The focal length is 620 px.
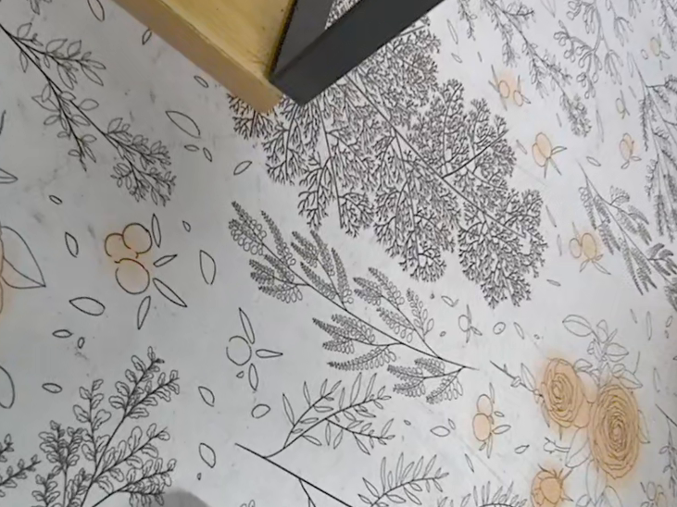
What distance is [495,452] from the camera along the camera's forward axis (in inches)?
9.45

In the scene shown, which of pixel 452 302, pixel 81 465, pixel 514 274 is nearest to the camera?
pixel 81 465

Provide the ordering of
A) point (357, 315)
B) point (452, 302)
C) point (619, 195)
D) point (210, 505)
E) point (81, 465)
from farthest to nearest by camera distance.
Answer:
point (619, 195), point (452, 302), point (357, 315), point (210, 505), point (81, 465)

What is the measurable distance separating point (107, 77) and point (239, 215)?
5.0 centimetres

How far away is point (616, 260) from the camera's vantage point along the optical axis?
0.316m

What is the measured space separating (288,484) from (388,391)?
49mm

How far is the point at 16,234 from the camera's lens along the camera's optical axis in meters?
0.144

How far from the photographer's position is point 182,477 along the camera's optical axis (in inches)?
6.24

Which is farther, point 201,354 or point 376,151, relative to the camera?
point 376,151

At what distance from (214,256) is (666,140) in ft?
0.928

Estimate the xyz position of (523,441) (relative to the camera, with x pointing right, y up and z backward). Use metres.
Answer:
(0.071, -0.070, -0.251)

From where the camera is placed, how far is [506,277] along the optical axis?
0.262 metres

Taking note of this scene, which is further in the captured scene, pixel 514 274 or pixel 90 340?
pixel 514 274

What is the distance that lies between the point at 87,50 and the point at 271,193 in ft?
0.209

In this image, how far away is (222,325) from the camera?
0.577ft

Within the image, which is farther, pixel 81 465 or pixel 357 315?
pixel 357 315

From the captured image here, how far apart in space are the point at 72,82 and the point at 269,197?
0.209 ft

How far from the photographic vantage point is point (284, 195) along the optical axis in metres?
0.199

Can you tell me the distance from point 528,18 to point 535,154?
5.7 cm

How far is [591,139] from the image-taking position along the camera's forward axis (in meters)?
0.318

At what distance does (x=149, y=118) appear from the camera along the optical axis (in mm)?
173

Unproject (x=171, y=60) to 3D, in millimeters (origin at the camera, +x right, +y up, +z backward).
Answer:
(-48, 50, -181)

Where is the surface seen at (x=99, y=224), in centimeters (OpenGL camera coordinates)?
(-6.2, 0.7, -15.7)
